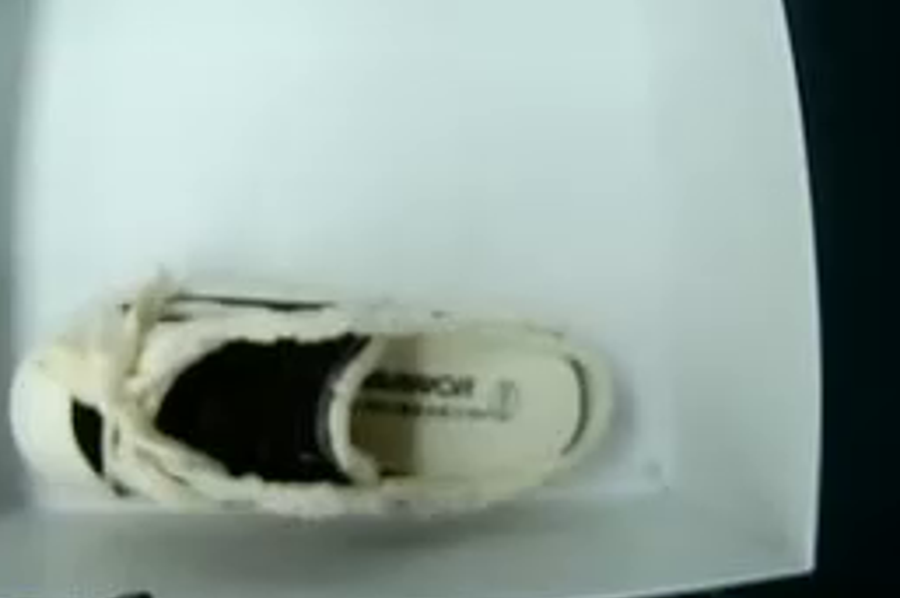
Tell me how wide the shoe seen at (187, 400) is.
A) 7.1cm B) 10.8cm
A
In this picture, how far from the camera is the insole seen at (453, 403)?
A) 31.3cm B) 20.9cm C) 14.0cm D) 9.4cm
A
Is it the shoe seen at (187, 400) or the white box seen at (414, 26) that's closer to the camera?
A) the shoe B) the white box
A
